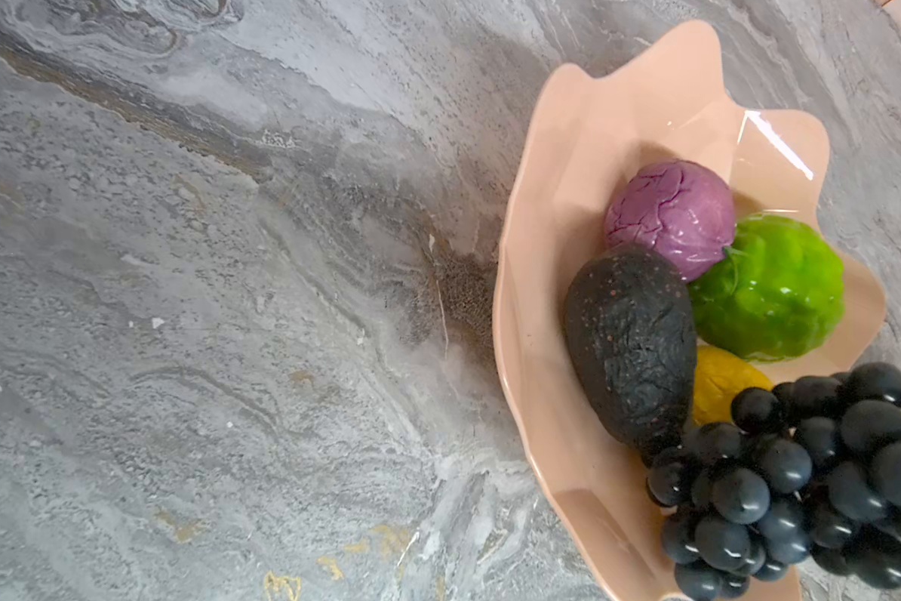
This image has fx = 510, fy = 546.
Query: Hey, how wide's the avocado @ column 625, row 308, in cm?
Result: about 5.5 cm
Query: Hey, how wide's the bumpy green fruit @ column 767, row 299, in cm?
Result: about 6.2 cm
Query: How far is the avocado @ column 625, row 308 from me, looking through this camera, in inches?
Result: about 8.2 in
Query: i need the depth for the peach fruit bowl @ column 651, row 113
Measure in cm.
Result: about 25.0 cm
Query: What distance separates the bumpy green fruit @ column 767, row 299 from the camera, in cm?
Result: about 23.9 cm
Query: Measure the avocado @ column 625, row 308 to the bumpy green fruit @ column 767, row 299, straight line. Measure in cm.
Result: about 8.1 cm
